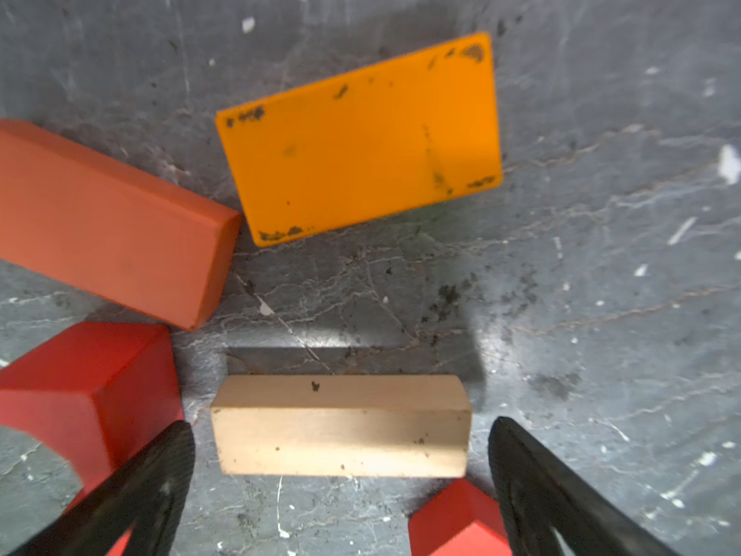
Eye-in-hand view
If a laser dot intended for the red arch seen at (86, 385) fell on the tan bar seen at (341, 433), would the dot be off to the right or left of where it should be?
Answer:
right
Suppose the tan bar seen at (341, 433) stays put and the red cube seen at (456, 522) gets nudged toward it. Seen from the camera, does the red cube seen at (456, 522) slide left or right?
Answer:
left
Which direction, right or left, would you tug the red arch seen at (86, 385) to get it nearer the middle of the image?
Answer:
right
